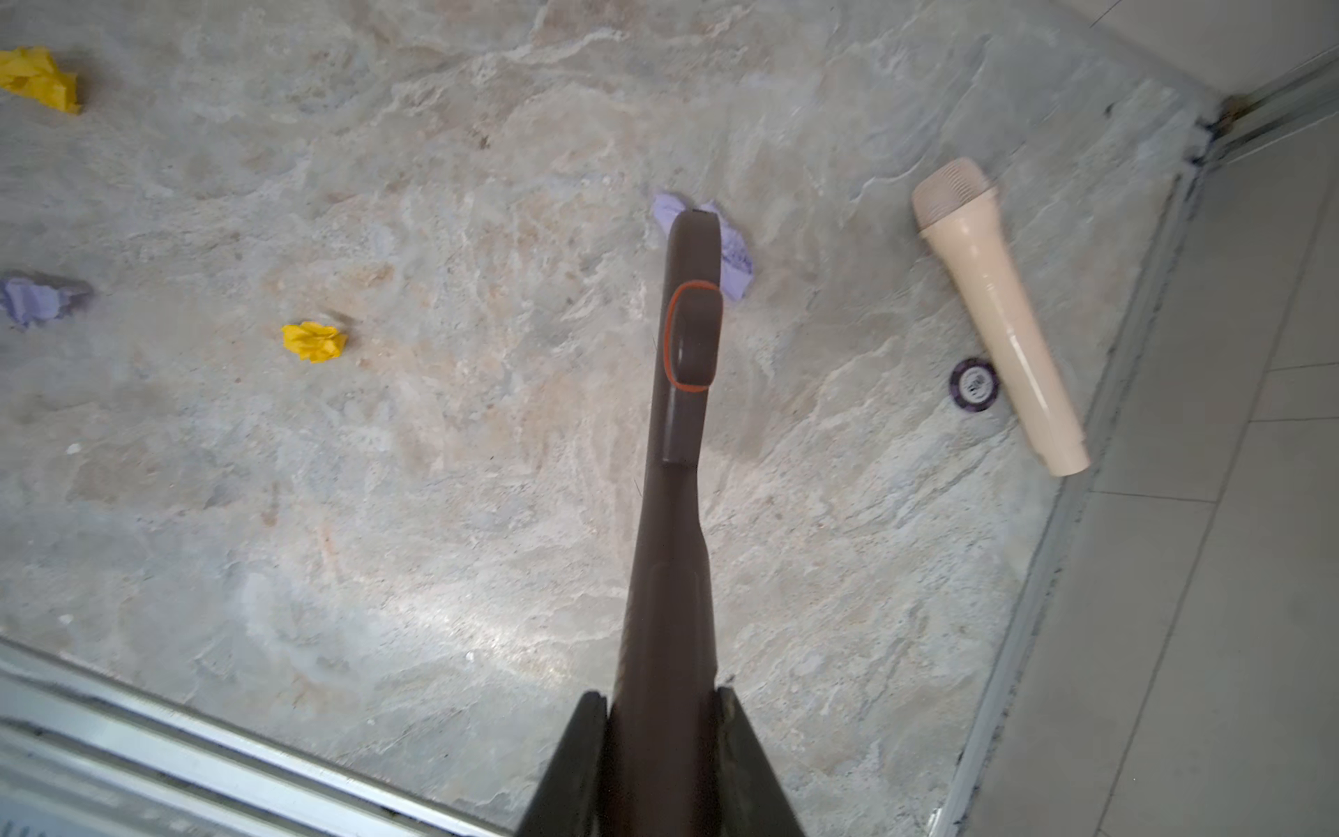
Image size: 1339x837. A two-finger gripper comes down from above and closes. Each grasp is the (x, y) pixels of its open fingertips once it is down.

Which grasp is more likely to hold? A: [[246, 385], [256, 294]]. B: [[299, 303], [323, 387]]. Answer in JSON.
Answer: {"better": "B", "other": "misses"}

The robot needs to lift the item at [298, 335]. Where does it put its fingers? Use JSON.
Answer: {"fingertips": [[315, 309], [317, 377]]}

